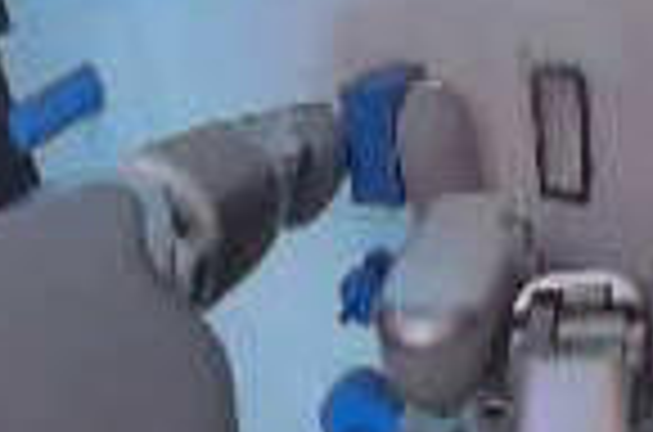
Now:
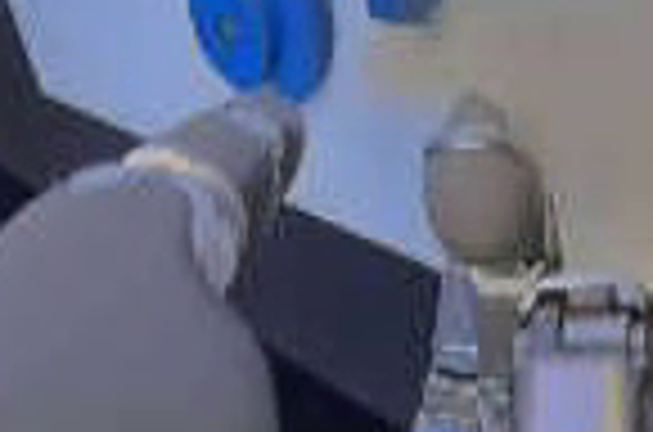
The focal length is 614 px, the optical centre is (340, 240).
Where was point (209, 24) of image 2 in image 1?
out of view
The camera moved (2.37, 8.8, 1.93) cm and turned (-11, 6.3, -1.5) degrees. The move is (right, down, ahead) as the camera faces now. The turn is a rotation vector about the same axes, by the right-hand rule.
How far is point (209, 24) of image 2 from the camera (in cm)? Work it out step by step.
In image 1: out of view, so can't triangulate
Depth: about 20.7 cm
